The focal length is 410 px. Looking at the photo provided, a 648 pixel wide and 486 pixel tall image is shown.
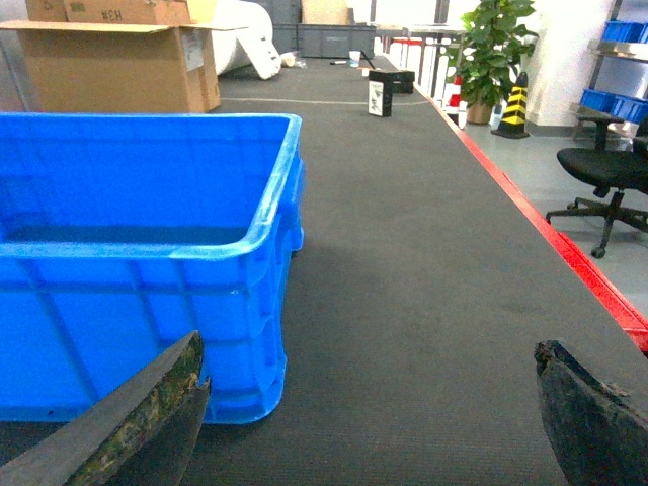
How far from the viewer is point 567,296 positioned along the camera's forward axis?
19.02 inches

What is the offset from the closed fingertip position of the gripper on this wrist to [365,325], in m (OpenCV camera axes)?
(0.027, 0.056, 0.332)

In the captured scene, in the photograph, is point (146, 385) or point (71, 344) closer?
point (146, 385)

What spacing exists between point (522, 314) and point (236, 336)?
0.33 m

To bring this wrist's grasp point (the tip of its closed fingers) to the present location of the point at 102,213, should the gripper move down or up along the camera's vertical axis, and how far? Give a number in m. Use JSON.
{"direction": "up", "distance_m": 0.076}

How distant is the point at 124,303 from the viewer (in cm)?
25.7

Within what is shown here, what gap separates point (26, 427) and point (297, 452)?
0.21m

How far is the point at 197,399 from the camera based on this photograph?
9.7 centimetres

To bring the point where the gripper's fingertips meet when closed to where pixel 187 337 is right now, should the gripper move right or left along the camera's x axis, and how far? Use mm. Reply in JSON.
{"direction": "left", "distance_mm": 41}

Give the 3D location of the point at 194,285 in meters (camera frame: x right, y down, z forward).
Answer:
(-0.083, 0.021, 0.250)

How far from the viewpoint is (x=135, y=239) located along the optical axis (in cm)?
55.4

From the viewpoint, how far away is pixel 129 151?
0.53 m

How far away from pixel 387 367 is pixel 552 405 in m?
0.30

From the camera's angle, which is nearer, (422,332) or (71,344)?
(71,344)

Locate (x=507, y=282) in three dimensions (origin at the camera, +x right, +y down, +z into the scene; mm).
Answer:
(220, 40, 506)

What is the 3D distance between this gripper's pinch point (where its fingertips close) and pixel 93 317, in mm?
231

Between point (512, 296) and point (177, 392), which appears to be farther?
point (512, 296)

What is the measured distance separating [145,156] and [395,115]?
927mm

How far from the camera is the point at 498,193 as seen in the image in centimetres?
76.7

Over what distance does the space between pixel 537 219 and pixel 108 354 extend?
637mm

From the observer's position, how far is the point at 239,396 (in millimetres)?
314

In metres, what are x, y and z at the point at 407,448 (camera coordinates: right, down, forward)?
(0.060, 0.154, 0.317)

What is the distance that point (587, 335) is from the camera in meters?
0.42

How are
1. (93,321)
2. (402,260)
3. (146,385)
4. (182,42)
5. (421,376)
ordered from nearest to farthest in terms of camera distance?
(146,385)
(93,321)
(421,376)
(402,260)
(182,42)

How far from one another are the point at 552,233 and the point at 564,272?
11.5 cm

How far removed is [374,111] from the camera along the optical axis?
4.201 feet

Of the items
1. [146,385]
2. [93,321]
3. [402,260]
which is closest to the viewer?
[146,385]
